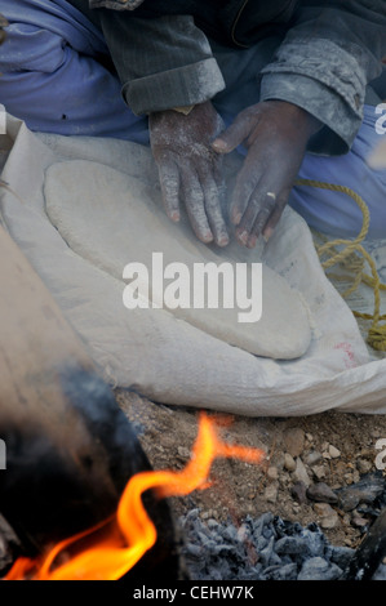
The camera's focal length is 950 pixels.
depth of the flat dough near column 145, row 230 -> The flat dough near column 145, row 230 sits about 1.17 metres away.
Out of the point at column 337, row 177 and the point at column 243, row 338, which is closer in? -> The point at column 243, row 338 is nearer the lens.
Estimate depth: the point at column 375, row 0. -> Close to 1.31 metres.
How far is the flat dough near column 145, row 230 from the point at column 337, row 177? -> I get 0.37 metres.
Give me the depth of the point at column 327, row 302. -> Roughly 1.23 metres from the viewpoint.
Determine the distance from the point at column 243, row 338 to the point at column 327, row 302. -> About 0.18 metres.
